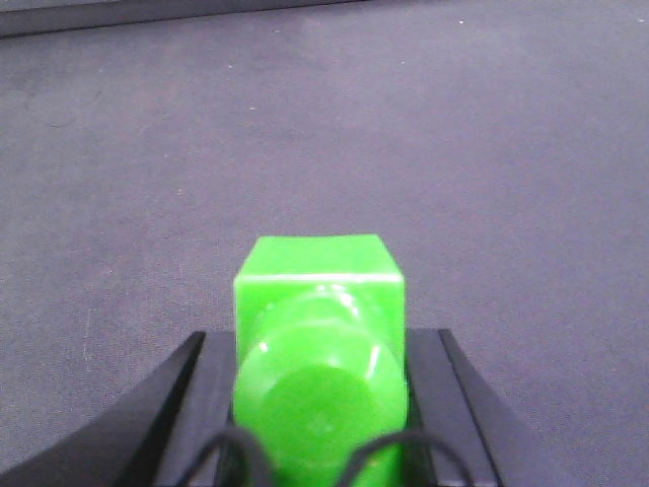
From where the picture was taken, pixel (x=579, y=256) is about 0.524 m away.
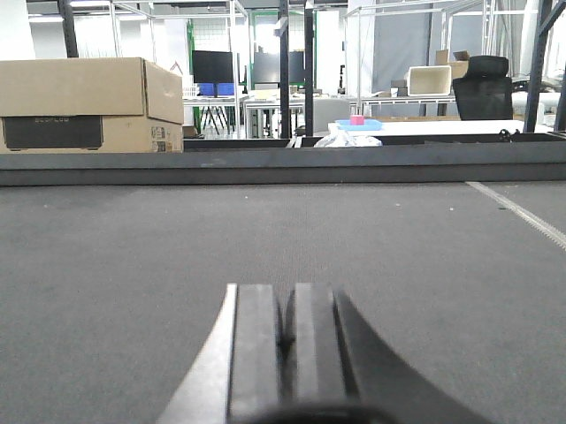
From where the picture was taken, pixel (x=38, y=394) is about 0.357 m away.
